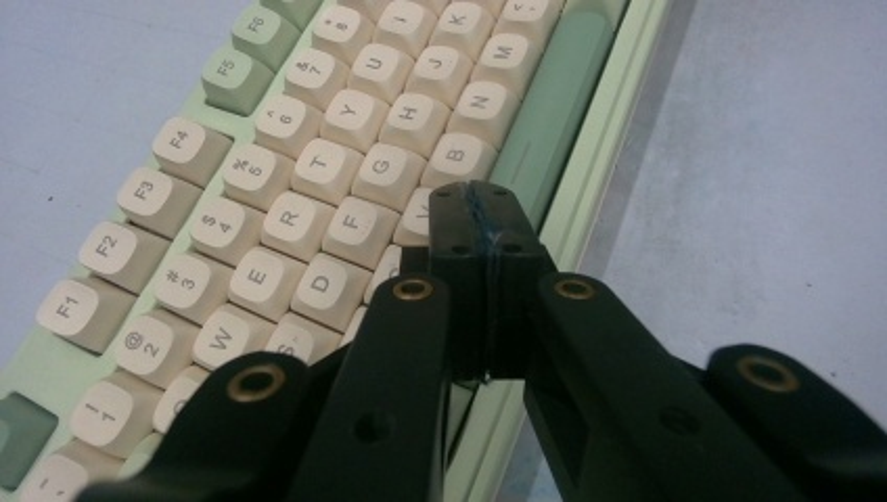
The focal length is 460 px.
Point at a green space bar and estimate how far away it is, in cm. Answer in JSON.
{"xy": [536, 147], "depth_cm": 12.4}
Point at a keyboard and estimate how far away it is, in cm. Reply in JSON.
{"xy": [365, 101], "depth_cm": 13.9}
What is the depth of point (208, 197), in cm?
14.0
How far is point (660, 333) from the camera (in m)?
0.127
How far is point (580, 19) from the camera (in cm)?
13.7
